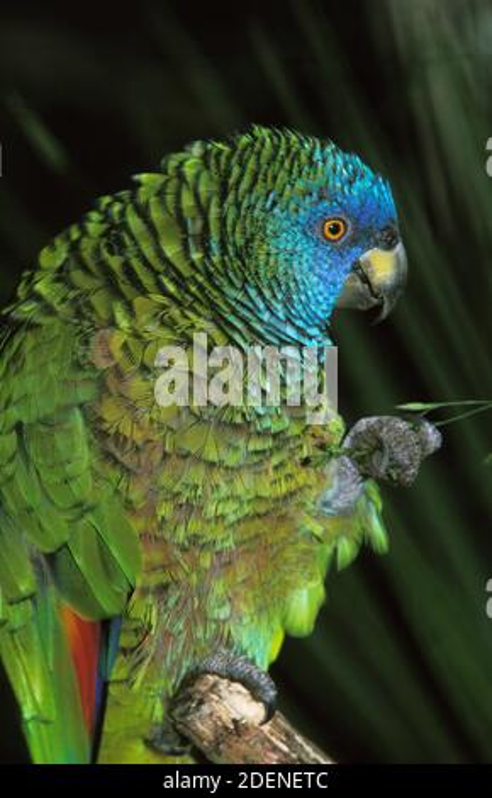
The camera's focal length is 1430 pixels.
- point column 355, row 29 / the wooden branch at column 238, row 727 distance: 12.4 in
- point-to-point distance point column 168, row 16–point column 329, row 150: 4.7 in
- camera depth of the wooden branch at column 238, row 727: 21.6 in
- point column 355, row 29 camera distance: 25.6 in
